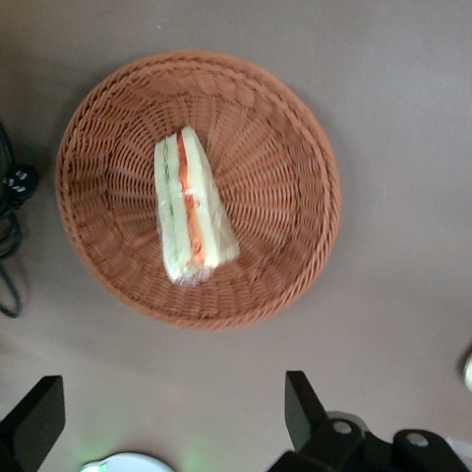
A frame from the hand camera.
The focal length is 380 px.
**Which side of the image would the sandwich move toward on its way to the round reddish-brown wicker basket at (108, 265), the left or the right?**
left

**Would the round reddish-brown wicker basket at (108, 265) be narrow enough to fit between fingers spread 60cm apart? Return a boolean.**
true

